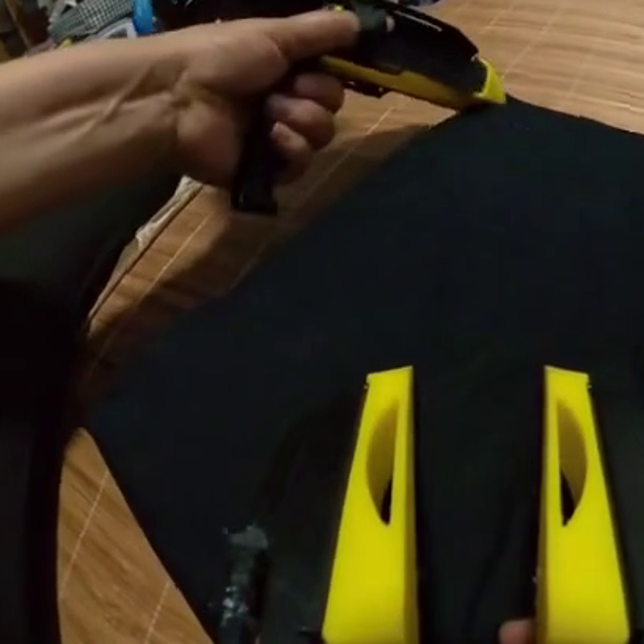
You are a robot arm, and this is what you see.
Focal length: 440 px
[request] Distance between the spot at pixel (x=467, y=263) and the spot at pixel (x=307, y=362) please
Measure in metres. Number only.
[reply] 0.092
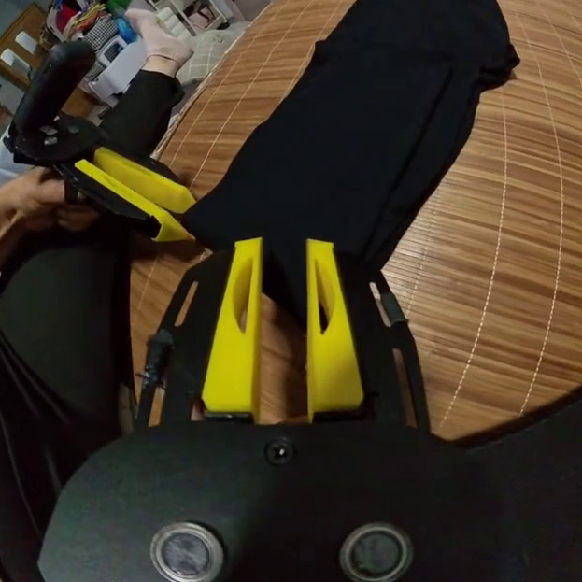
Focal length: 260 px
[request] Distance between the spot at pixel (x=465, y=65) and the spot at pixel (x=163, y=462) please
Measure in metres. Number only.
[reply] 0.357
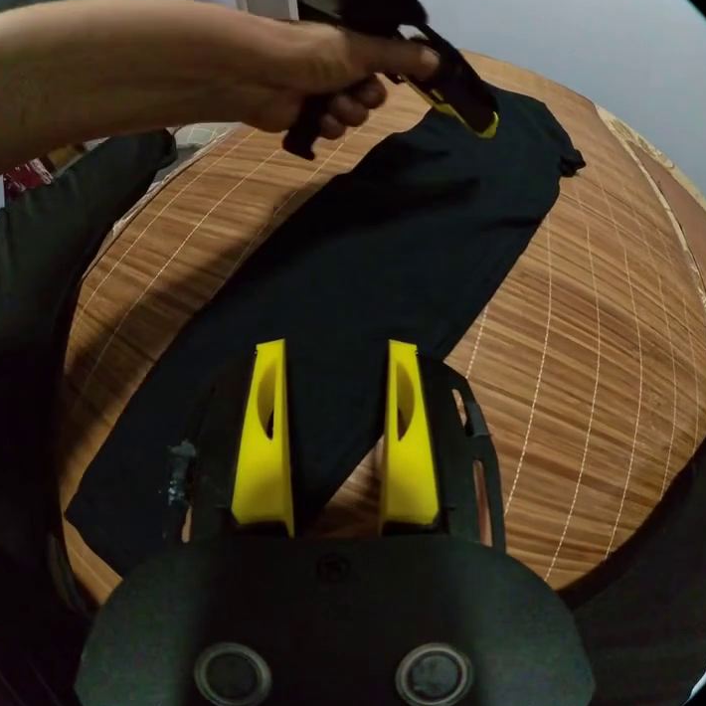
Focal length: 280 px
[request] Distance between the spot at pixel (x=530, y=486) and the spot at pixel (x=183, y=203) please
Measure in metres. Number only.
[reply] 0.395
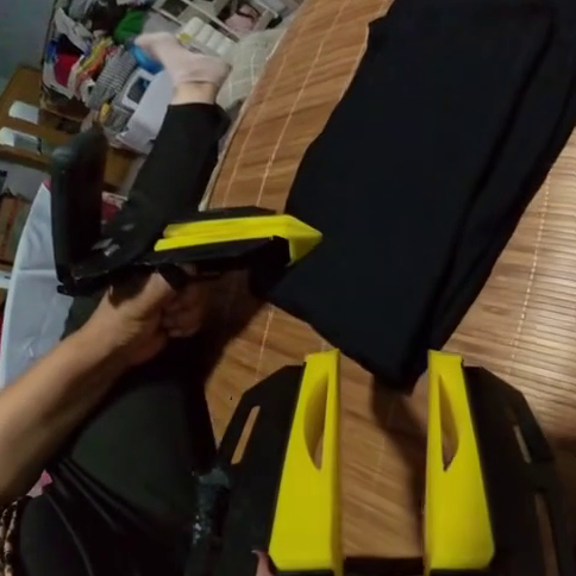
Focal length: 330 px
[request] Distance between the spot at pixel (x=166, y=185) and the spot at pixel (x=440, y=240) please
Measure in metres. Number only.
[reply] 0.442
